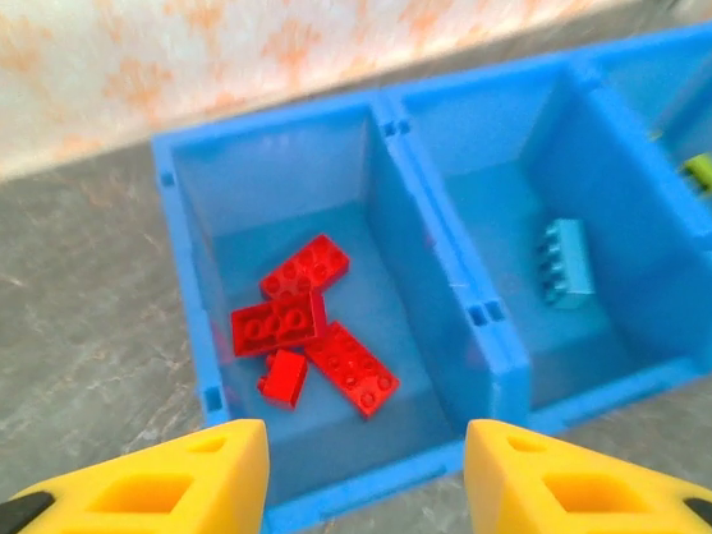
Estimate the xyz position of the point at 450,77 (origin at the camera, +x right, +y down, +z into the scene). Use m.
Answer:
(0.066, -0.133, 0.348)

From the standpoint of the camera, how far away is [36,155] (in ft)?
1.430

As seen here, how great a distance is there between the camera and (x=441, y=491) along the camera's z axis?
33.1 centimetres

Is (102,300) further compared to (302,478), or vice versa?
(102,300)

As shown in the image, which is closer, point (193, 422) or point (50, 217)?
point (193, 422)

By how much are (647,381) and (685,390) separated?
8.6 centimetres

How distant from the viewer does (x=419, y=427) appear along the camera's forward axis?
1.136 feet

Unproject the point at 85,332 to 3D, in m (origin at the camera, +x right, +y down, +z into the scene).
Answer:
(-0.197, 0.048, 0.367)

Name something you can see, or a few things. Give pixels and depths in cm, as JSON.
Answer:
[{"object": "tray", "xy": [184, 281], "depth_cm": 26.8}, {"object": "red bricks", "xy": [308, 331], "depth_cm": 34.4}]

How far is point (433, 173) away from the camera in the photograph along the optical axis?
309 mm

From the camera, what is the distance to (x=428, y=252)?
0.297 meters

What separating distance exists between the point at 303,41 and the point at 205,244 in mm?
234

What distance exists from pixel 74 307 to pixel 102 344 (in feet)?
0.128

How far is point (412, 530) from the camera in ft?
1.050

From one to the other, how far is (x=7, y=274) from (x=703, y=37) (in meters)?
0.576

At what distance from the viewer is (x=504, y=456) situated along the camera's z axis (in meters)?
0.075

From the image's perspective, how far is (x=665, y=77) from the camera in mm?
416

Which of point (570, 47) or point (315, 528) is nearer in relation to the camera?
point (315, 528)
